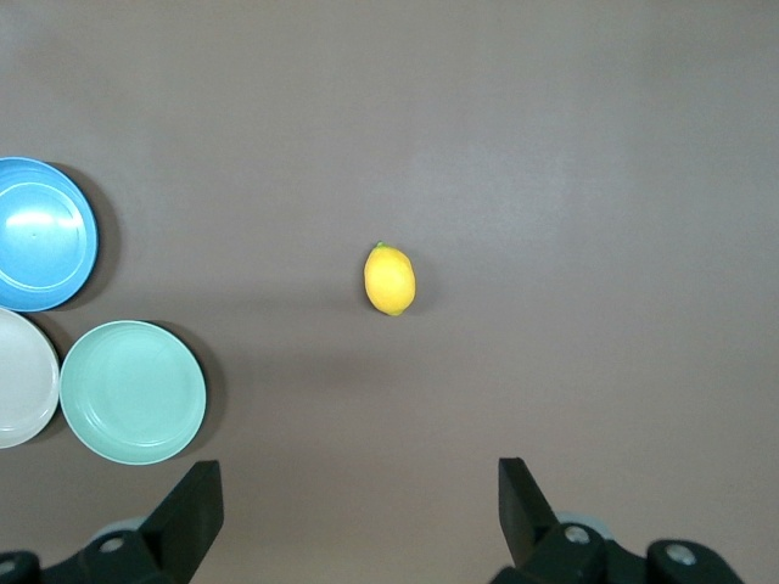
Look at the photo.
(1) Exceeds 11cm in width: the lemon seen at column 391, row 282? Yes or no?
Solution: no
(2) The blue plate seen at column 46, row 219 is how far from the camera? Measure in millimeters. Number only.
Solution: 604
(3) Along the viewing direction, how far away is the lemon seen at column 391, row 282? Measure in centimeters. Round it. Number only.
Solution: 56
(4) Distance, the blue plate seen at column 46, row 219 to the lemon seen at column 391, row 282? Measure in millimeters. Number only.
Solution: 457
